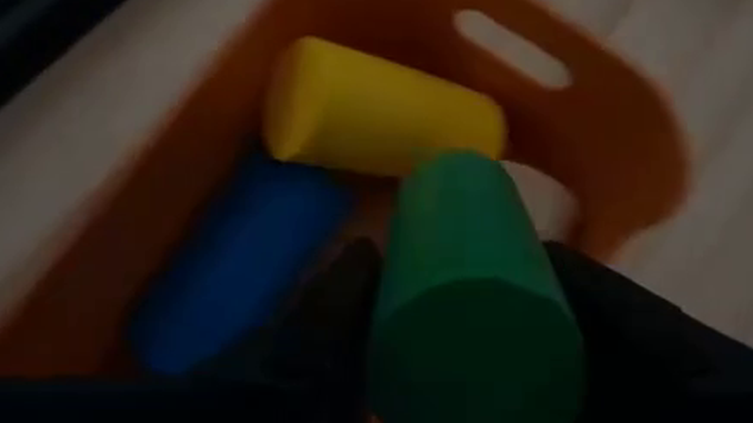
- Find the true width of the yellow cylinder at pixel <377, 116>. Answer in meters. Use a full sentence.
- The yellow cylinder at pixel <377, 116> measures 0.027m across.
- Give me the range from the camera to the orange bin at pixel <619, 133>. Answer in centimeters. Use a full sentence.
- The distance between the lens and the orange bin at pixel <619, 133> is 13.6cm.
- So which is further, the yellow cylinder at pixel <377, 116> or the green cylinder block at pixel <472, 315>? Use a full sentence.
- Of the pair the yellow cylinder at pixel <377, 116> and the green cylinder block at pixel <472, 315>, the one farther out is the yellow cylinder.
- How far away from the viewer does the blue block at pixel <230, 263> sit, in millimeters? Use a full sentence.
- From where the picture was taken, the blue block at pixel <230, 263> is about 129mm away.
